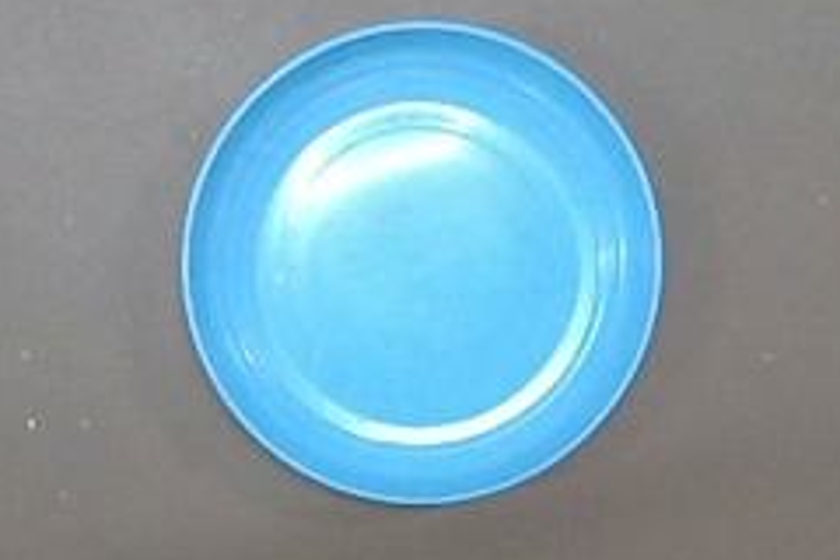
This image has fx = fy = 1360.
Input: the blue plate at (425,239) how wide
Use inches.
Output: Somewhere near 7.7 inches.
